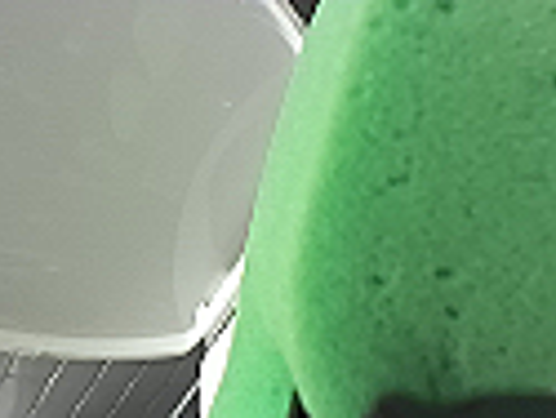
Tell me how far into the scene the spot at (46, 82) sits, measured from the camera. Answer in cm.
about 29.4 cm
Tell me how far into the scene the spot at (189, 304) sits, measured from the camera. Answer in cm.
about 38.0 cm
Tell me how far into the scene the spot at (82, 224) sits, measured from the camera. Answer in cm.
about 33.9 cm
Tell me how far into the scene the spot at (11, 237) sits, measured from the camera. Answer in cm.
about 32.2 cm
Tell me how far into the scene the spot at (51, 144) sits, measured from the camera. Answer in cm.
about 31.2 cm
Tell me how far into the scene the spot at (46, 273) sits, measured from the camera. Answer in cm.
about 33.9 cm
